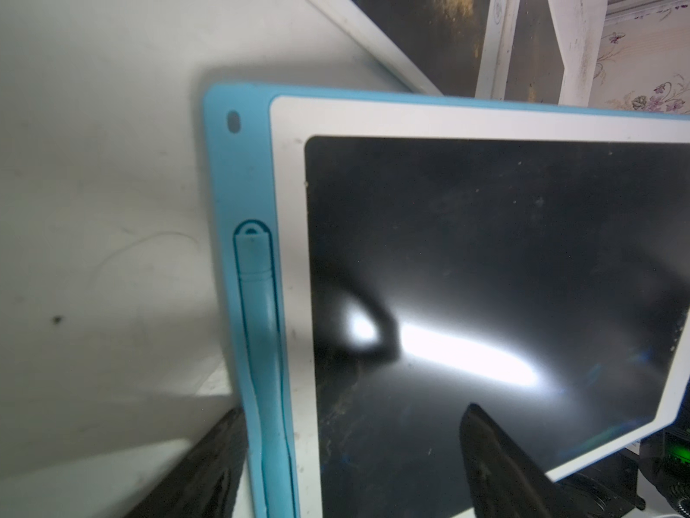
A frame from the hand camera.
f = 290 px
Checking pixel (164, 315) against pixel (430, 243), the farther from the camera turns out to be pixel (430, 243).
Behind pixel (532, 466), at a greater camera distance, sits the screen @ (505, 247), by 4.1 cm.
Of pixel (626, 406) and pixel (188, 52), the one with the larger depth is pixel (626, 406).
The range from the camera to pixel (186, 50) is 6.3 cm.
